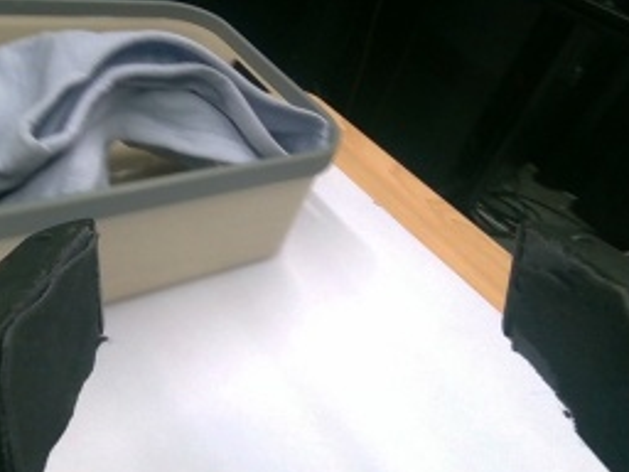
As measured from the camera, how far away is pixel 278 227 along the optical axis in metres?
0.32

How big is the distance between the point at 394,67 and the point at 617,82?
773 mm

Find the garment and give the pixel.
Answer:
[20,114]

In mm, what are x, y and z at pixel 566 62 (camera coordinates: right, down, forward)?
(584, -407, 1298)

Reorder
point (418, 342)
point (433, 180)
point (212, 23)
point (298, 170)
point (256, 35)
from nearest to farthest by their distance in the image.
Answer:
point (298, 170) → point (418, 342) → point (212, 23) → point (256, 35) → point (433, 180)

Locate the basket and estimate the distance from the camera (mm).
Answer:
(42, 207), 193 mm

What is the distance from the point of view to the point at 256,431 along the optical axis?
10.01 inches

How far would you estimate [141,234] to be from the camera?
0.24m

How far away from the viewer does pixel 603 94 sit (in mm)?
1743

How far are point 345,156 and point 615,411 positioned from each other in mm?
440

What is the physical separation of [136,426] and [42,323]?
18.8 centimetres

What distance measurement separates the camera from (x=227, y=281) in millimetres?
316

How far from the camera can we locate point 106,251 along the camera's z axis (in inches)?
9.38

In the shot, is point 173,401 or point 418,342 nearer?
point 173,401

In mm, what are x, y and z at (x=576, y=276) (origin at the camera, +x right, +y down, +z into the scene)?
(38, 6, 82)

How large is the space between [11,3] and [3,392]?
1.094ft

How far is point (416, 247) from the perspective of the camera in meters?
0.40

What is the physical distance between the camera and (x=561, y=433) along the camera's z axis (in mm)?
318

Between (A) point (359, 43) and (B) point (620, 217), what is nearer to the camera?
(A) point (359, 43)
